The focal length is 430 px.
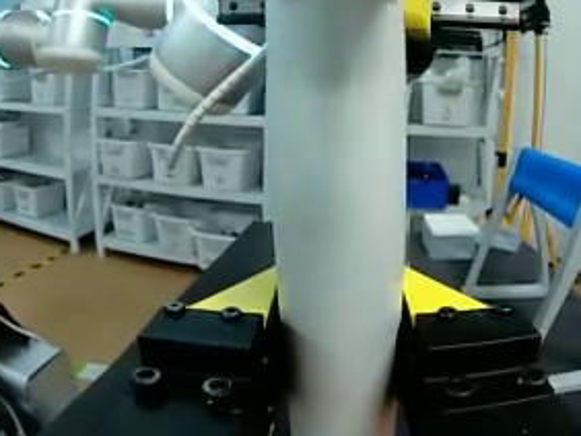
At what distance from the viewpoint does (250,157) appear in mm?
2421

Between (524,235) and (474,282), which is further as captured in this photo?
(524,235)

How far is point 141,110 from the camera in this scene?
7.978 feet

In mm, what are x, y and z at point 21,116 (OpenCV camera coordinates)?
(-2349, -716, 3178)

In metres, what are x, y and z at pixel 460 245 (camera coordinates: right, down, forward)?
(0.356, 0.070, 0.880)

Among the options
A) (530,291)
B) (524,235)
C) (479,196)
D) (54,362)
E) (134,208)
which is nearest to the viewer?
(530,291)

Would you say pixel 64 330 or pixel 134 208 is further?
pixel 134 208

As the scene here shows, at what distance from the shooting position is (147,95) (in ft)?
7.977

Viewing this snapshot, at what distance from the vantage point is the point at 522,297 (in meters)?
0.682

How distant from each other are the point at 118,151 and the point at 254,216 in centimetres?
91.4

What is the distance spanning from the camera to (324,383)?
0.087 meters

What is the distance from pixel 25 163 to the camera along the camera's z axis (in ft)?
8.942

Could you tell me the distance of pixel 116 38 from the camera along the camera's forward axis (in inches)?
91.73

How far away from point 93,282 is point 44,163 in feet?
3.598

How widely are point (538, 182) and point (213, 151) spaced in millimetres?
2010

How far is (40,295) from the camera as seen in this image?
6.867ft

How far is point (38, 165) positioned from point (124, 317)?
142.7cm
